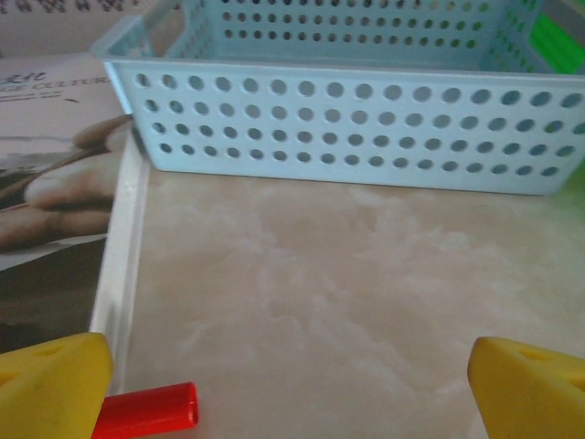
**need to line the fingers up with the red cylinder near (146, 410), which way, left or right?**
My answer: left.

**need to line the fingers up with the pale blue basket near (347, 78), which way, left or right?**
My answer: right.

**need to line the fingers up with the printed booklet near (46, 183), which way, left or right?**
My answer: left.

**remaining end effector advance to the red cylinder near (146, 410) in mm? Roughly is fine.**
Roughly 19mm.

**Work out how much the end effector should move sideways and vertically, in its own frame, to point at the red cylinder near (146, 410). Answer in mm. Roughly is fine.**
Shift 53mm left and 49mm down.

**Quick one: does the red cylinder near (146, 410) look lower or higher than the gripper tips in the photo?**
In the photo, the red cylinder near (146, 410) appears lower than the gripper tips.

